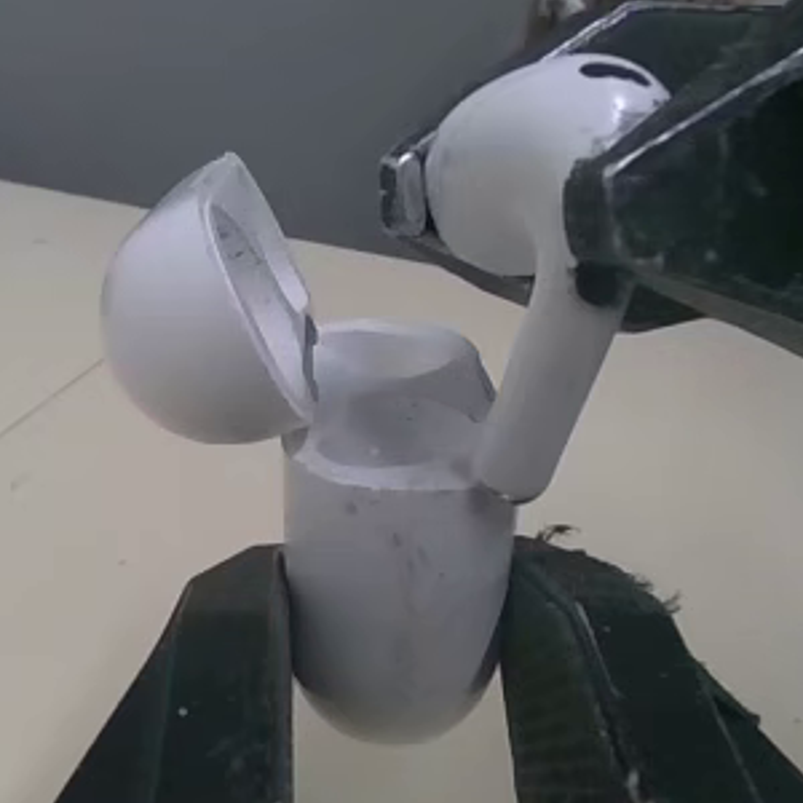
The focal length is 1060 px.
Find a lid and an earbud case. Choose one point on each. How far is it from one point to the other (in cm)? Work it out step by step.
Lid: pixel (199, 309), depth ≈ 7.7 cm
Earbud case: pixel (389, 528), depth ≈ 8.1 cm
Offset in the image plane ≈ 2.1 cm
Depth offset = 8.1 − 7.7 = 0.4 cm
Distance = √(offset in the image plane² + depth offset²) = √(2.1² + 0.4²) = 2.1 cm
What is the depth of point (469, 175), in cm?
8.2
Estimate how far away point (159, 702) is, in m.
0.071
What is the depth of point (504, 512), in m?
0.083
